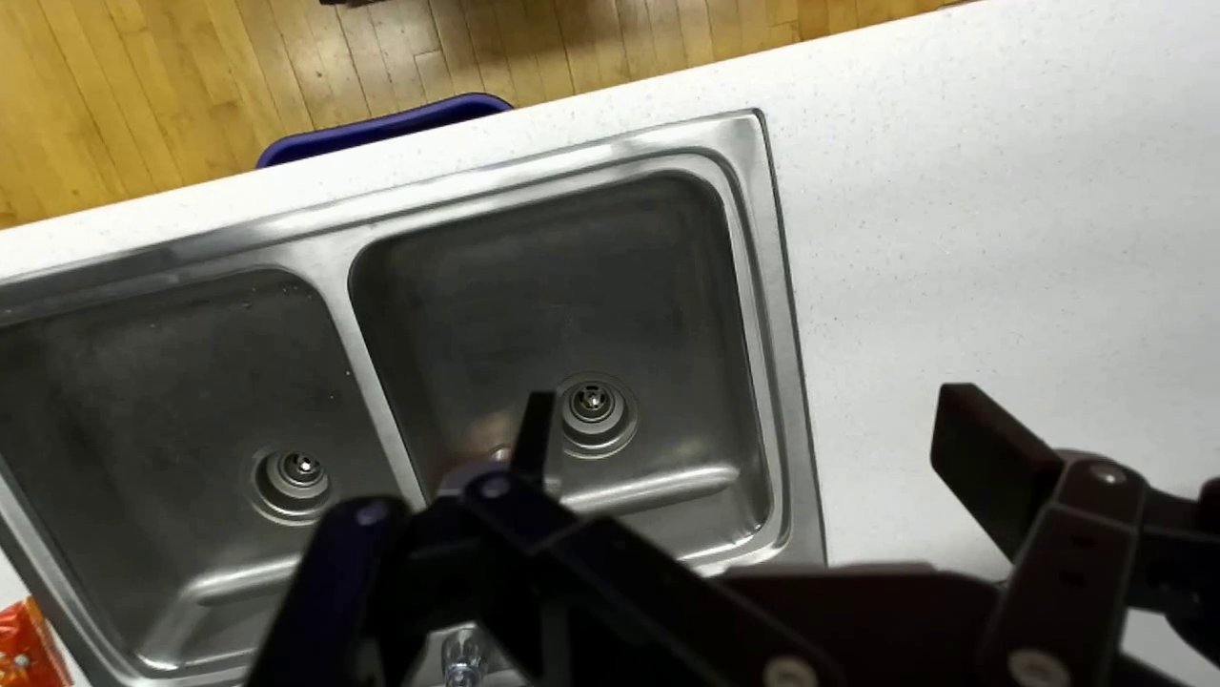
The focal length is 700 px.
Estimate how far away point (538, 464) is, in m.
0.127
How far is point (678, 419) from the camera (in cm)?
83.8
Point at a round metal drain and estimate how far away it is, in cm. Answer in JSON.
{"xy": [290, 488], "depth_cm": 87.7}
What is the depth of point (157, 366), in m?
0.790
